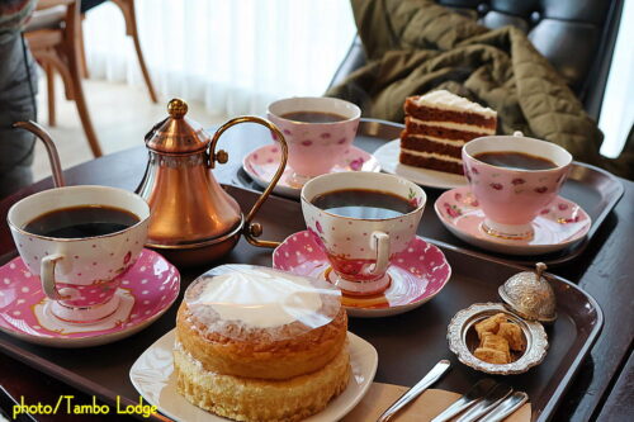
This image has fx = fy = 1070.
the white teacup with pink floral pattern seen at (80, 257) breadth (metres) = 0.103
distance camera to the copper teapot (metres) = 0.908
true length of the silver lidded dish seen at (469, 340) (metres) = 0.076
